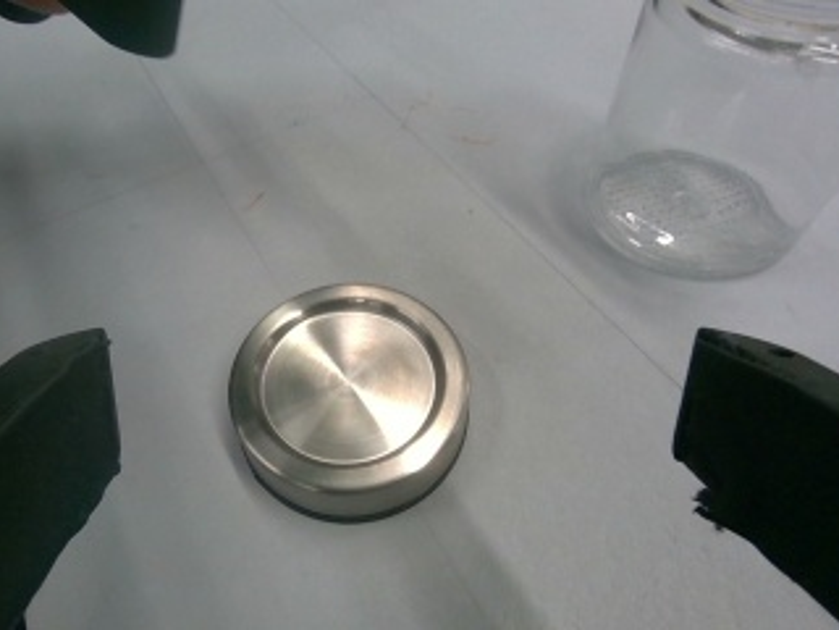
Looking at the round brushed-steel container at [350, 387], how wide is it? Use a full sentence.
The round brushed-steel container at [350, 387] is approximately 2.7 in in width.
